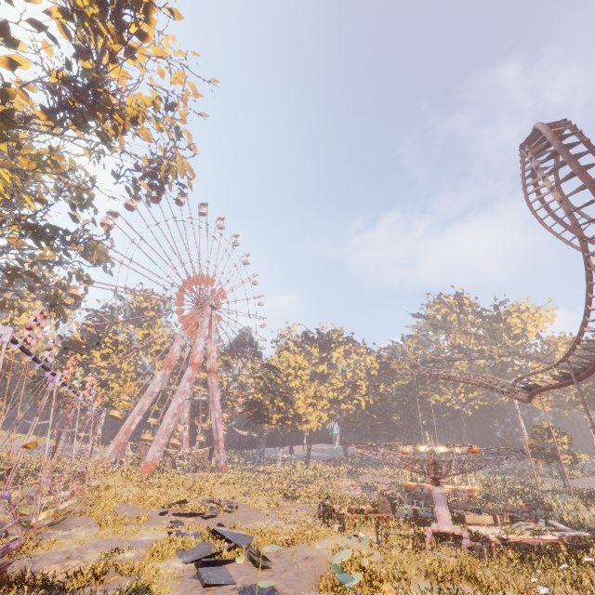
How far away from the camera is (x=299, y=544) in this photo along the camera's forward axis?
1196cm

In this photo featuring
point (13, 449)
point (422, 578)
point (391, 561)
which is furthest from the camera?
point (13, 449)

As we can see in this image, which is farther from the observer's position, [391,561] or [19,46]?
[19,46]

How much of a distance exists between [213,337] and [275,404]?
16551 mm

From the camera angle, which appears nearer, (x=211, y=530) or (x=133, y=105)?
(x=211, y=530)

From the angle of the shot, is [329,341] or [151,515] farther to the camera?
[329,341]

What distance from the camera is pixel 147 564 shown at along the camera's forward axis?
9992mm

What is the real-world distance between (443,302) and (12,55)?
266 feet

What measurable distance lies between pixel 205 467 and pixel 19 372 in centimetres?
5429

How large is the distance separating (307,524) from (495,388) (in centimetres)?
2557

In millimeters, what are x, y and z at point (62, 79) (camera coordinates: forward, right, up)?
(14812, -11688, 10855)

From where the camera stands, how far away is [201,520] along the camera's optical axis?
17016 millimetres

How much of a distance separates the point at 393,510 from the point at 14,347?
22025 mm

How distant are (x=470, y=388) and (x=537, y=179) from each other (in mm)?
54099

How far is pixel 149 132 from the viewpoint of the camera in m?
20.3

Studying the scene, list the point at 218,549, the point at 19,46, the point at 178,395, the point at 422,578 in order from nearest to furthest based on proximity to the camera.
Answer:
the point at 422,578 < the point at 218,549 < the point at 19,46 < the point at 178,395

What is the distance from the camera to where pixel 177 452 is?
145ft

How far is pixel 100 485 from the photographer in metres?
26.2

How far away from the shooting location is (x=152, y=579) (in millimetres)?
8297

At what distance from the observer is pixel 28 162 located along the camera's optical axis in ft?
63.6

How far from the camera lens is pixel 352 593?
8.66 m

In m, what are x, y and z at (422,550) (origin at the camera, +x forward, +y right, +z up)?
(11.86, 4.98, -10.10)

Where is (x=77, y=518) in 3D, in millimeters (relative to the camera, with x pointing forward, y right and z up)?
(15922, -11767, -11817)
